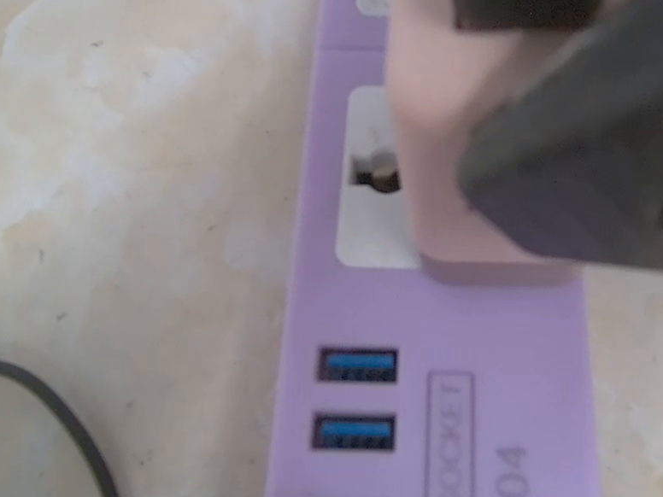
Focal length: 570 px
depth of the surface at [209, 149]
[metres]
roughly 0.138 metres

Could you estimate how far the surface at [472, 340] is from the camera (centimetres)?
roughly 8.1 centimetres

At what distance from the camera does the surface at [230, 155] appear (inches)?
roughly 5.4 inches

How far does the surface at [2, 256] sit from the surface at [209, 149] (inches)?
roughly 2.0 inches

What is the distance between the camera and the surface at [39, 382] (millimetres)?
roughly 123 millimetres

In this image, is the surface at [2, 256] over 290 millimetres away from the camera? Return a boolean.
false

